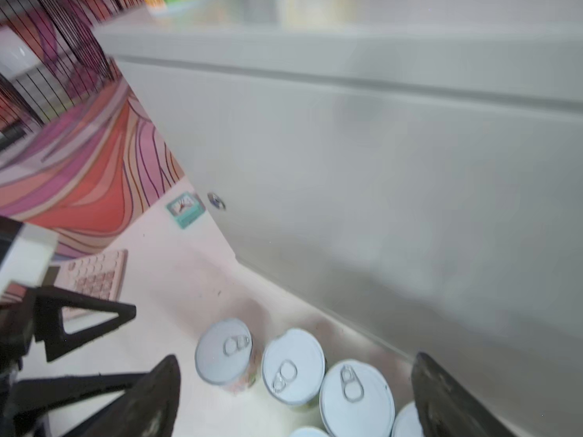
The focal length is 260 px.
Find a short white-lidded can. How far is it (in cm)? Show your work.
Position in the image: (358, 409)
Edges: (320, 397), (394, 417)
Apparent size = sqrt((394 - 320)^2 + (417 - 397)^2) = 77 px
Physical size ≈ 7.4 cm
Depth = focal length * physical size / apparent size = 260 * 7.4 / 77 = 25.0 cm
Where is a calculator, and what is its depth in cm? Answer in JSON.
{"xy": [90, 275], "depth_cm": 50.9}
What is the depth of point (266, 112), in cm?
16.7
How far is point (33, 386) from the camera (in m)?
0.158
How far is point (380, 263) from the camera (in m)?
0.215
